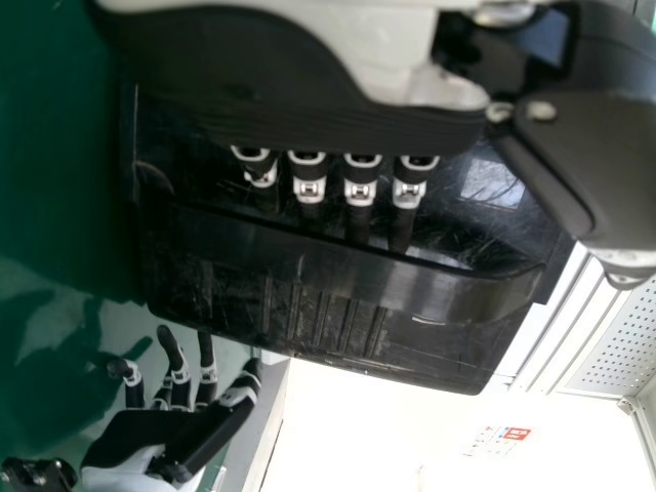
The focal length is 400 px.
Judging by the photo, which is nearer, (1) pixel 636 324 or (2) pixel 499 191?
(2) pixel 499 191

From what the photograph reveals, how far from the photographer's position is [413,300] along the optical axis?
0.558ft

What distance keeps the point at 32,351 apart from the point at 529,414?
2.724 feet

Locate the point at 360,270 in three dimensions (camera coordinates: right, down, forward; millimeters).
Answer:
(10, 15, 170)

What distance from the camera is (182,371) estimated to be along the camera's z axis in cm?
24.3

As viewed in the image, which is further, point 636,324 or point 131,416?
point 636,324

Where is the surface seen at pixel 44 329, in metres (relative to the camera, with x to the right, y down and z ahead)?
(-0.137, 0.045, 0.157)

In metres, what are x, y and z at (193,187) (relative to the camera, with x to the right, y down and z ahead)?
(-0.069, -0.023, 0.188)

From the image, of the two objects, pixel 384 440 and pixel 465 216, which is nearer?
pixel 465 216

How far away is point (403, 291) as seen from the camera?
6.66 inches

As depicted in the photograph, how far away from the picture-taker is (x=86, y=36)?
14.0 cm

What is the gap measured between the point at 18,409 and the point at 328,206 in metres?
0.178

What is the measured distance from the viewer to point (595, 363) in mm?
615

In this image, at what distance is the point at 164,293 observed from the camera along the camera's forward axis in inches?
8.92

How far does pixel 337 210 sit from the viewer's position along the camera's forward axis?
184 millimetres

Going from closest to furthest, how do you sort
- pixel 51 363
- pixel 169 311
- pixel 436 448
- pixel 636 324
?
pixel 51 363 < pixel 169 311 < pixel 636 324 < pixel 436 448

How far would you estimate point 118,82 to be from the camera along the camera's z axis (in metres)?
0.171

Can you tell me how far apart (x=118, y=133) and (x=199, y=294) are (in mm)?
99

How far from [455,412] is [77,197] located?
78.1 cm

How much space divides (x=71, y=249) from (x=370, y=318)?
155mm

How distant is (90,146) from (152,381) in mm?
189

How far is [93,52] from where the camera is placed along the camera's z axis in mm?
148

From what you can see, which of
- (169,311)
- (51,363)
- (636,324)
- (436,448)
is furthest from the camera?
(436,448)
